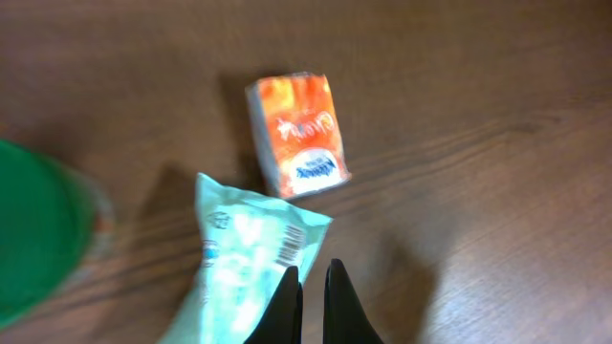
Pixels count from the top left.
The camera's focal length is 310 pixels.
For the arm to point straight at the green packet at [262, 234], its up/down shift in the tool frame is 33 millimetres down.
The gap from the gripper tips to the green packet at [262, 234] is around 78 millimetres.
